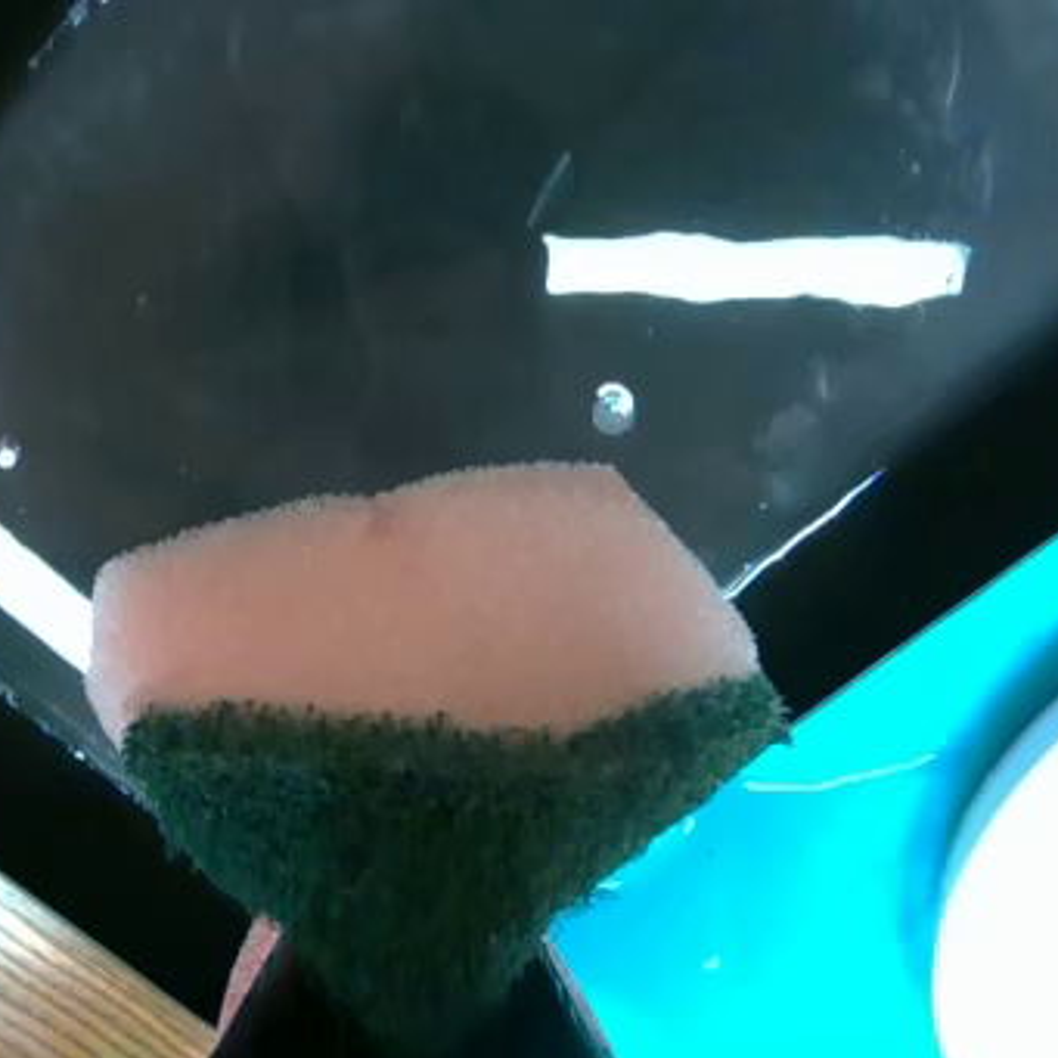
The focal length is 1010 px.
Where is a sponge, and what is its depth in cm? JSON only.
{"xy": [432, 693], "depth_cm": 6.8}
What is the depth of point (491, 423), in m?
0.204
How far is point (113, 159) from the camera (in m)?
0.186
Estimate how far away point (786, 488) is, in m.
0.208
